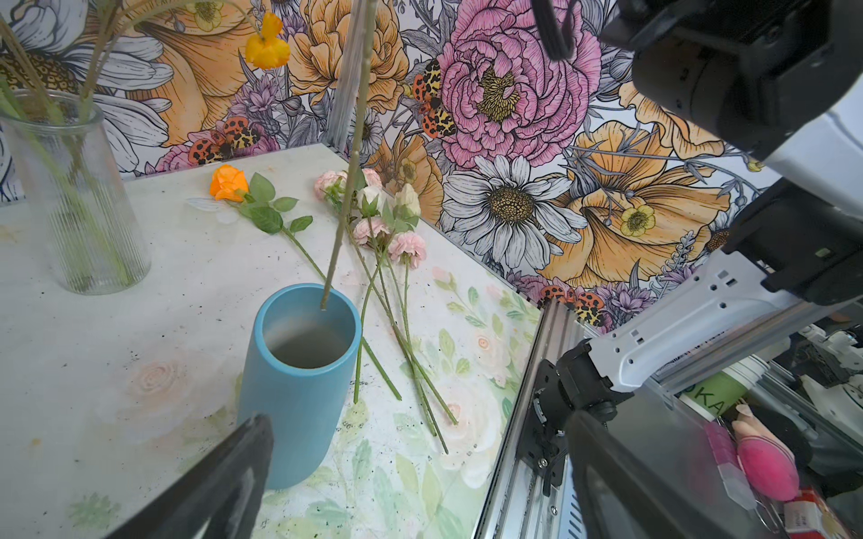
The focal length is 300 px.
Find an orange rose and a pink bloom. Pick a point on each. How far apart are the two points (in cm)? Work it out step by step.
Orange rose: pixel (229, 178), depth ≈ 53.1 cm
Pink bloom: pixel (409, 244), depth ≈ 59.1 cm
Offset across the image ≈ 32.8 cm
Depth offset = 59.1 − 53.1 = 6.0 cm
Distance = √(offset across the image² + depth offset²) = √(32.8² + 6.0²) = 33.3 cm
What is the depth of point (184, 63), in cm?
49.8
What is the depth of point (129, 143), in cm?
49.8
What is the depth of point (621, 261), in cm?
65.2
